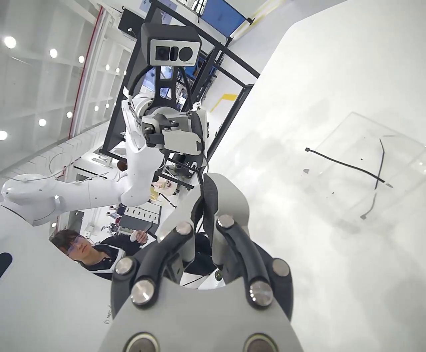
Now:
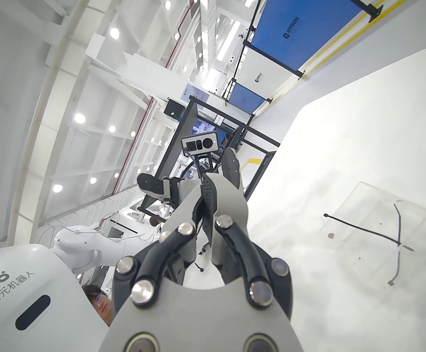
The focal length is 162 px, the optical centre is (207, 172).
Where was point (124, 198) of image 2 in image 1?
[85, 141]
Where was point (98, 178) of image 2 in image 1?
[47, 119]
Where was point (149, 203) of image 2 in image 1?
[113, 145]
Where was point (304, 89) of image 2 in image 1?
[289, 10]
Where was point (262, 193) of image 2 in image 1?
[237, 129]
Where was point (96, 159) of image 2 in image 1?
[40, 94]
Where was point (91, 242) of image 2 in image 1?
[47, 189]
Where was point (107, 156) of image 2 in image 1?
[54, 90]
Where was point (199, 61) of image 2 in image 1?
out of view
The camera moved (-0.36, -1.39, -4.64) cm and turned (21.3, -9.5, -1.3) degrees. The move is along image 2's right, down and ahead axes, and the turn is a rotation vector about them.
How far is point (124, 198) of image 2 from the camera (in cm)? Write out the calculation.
In image 1: (85, 141)
Lens distortion: small
Corrected for the turn = (85, 141) rotated by (-21.3, 9.5, 1.3) degrees = (123, 200)
Disparity in y = 200 - 198 = 2 px, too small to triangulate
Depth ≈ 504.3 cm
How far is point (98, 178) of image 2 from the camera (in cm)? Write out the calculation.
In image 1: (47, 119)
Lens distortion: too large to triangulate
Depth ≈ 410.4 cm
